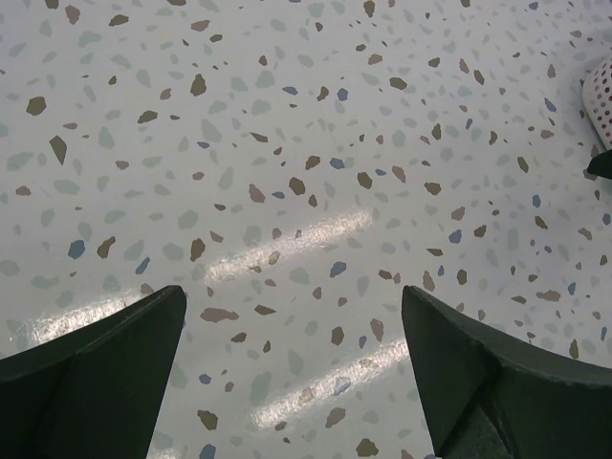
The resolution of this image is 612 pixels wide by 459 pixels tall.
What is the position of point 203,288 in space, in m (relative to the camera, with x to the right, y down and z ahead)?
(-0.093, 0.048, 0.319)

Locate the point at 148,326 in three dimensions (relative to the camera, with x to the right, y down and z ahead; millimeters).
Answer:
(-50, 29, 114)

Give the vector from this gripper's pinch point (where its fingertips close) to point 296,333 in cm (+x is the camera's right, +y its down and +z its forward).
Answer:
(-0.5, 6.4, 18.0)

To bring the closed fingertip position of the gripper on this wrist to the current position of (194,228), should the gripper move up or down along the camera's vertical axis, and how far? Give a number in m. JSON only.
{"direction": "up", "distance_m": 0.028}

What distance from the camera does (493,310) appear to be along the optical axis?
379 mm

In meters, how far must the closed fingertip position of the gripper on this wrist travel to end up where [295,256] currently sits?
0.20

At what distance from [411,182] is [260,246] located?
17.4 centimetres

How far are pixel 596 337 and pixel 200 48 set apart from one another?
0.52 metres

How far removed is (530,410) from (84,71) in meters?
0.41

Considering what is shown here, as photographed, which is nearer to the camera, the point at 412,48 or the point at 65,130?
the point at 65,130

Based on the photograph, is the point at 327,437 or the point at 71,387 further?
the point at 327,437

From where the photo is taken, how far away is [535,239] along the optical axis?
1.353 ft

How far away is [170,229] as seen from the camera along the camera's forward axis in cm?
32.4

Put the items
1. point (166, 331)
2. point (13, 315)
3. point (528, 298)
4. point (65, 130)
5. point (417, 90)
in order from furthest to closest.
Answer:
point (417, 90), point (528, 298), point (65, 130), point (13, 315), point (166, 331)

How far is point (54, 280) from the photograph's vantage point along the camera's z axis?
0.29 metres

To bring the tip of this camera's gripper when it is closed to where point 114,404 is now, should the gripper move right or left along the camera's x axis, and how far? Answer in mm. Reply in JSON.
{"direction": "left", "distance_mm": 42}

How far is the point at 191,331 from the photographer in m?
0.31

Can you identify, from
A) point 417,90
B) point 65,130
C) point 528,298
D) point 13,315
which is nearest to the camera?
point 13,315

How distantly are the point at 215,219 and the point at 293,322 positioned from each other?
0.378 ft

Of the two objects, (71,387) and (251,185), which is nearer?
(71,387)

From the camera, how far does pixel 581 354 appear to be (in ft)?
1.28

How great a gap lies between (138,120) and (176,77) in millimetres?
58

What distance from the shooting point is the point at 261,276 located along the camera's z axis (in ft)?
1.09

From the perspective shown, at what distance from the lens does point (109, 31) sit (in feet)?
1.16

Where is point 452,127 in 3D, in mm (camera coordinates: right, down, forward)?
(160, -120, 423)

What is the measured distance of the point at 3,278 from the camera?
0.29 meters

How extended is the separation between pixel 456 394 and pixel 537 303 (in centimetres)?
36.4
